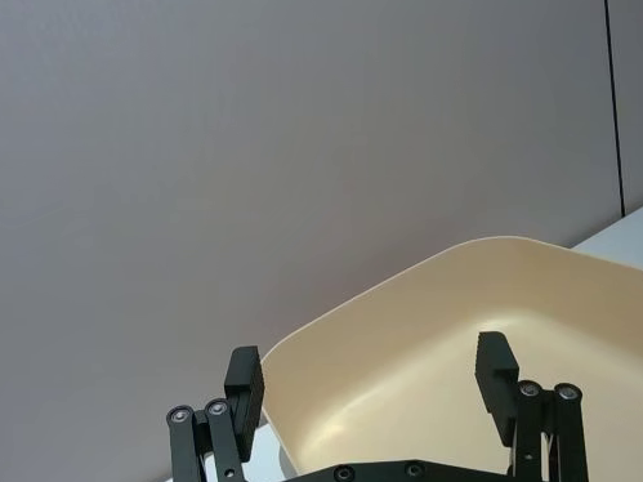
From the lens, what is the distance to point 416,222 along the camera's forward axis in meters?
0.437

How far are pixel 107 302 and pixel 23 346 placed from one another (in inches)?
2.18

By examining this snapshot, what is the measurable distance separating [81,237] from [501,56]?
0.363m

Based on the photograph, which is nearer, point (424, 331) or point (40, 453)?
point (40, 453)

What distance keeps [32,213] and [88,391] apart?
0.414 feet

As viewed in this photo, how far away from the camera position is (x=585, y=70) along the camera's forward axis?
0.487 meters

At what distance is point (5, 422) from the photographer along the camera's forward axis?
0.329 meters

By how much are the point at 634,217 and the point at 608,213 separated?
0.027m

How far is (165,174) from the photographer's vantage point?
1.100 ft

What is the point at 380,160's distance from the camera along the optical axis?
1.332 ft

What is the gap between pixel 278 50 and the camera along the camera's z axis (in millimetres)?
349

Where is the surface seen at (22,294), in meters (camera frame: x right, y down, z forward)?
(-0.183, 0.033, 0.315)

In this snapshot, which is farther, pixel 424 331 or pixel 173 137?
pixel 424 331

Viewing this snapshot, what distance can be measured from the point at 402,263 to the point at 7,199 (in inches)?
11.51

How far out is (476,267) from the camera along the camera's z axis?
1.387 feet

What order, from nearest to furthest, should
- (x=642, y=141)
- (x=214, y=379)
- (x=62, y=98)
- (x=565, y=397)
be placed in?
(x=565, y=397)
(x=62, y=98)
(x=214, y=379)
(x=642, y=141)

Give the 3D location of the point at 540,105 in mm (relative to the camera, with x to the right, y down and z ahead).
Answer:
(206, -127, 471)

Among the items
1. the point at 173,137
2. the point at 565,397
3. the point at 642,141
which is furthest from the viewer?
the point at 642,141

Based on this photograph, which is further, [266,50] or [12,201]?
[266,50]

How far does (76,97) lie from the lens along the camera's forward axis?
303 mm

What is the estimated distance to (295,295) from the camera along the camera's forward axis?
40.1 cm

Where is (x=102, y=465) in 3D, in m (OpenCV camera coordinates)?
(-0.159, 0.163, 0.365)

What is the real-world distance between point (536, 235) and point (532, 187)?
52mm
